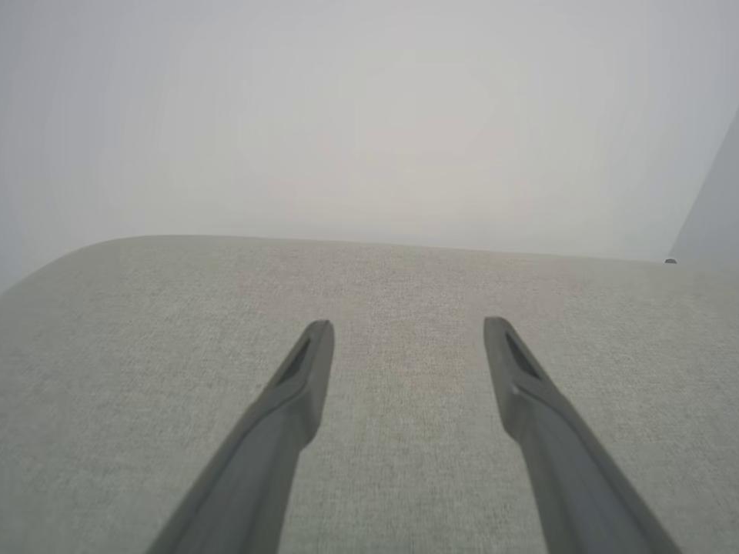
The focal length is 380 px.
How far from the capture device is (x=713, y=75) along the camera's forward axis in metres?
0.495

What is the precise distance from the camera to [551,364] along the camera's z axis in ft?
0.862

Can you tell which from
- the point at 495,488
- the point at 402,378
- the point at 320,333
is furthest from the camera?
the point at 402,378

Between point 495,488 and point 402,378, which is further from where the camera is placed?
point 402,378

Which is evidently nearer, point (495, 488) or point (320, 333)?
point (320, 333)

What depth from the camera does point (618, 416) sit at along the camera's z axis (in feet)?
0.739

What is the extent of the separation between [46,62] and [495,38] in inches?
24.70

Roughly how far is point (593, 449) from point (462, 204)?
0.598 meters

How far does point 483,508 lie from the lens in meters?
0.187

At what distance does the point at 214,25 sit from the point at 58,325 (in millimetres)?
425

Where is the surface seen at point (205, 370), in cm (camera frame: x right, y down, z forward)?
(-11.0, 6.3, 27.1)

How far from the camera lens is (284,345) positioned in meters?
0.288

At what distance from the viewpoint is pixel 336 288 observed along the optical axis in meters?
0.354

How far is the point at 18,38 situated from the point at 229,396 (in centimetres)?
62.4

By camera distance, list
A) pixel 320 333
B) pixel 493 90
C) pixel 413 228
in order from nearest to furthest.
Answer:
pixel 320 333
pixel 493 90
pixel 413 228

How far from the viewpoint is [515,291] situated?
13.67 inches

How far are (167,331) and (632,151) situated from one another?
68.9 cm

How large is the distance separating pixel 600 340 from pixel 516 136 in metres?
0.397

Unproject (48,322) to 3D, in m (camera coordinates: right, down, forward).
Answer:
(-0.260, 0.036, 0.329)

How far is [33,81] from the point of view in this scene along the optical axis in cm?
55.4

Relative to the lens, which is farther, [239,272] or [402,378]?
[239,272]

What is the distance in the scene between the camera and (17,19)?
51.1cm

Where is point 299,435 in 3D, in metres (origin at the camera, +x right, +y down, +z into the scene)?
(-0.014, 0.032, 0.081)
